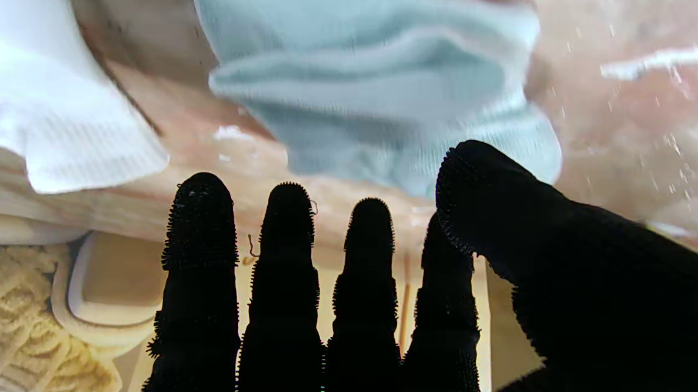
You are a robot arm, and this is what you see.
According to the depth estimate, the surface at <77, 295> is 37.8 centimeters from the camera.
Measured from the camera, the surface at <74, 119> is 12.3 centimeters away.
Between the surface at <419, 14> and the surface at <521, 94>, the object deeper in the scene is the surface at <521, 94>.
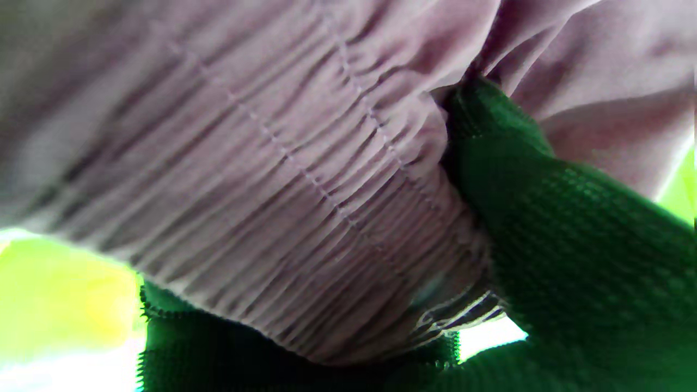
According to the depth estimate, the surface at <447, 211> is 7.7 centimeters from the camera.
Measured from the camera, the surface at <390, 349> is 8.2 centimeters away.
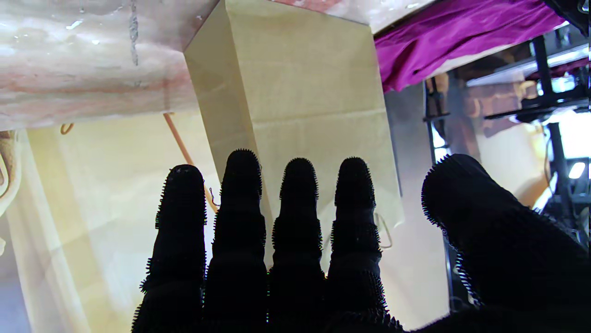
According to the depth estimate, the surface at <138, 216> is 49.2 centimeters from the camera.
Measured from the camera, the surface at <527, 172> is 193.9 centimeters away.
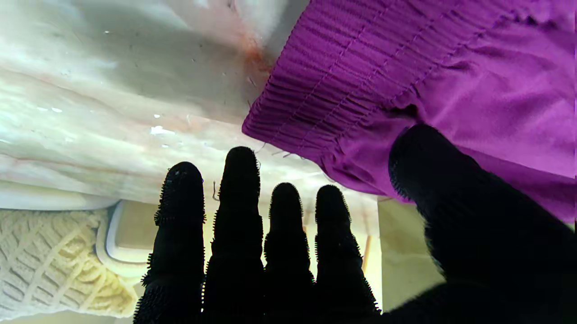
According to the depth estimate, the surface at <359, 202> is 27.4 centimeters from the camera.
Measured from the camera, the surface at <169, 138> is 16.8 centimeters away.
